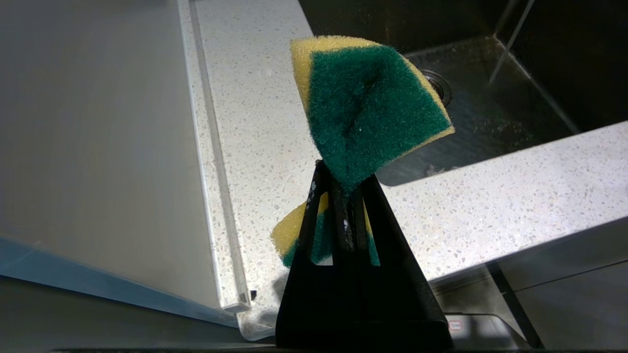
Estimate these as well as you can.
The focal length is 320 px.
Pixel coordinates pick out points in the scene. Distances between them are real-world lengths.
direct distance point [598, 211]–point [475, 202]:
121 millimetres.
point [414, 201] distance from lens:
327 millimetres.
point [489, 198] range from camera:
325 millimetres.
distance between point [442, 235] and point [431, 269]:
37 millimetres.
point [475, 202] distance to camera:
324 millimetres.
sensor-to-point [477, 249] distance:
303 millimetres.
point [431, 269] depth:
296 millimetres.
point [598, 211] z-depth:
315 millimetres.
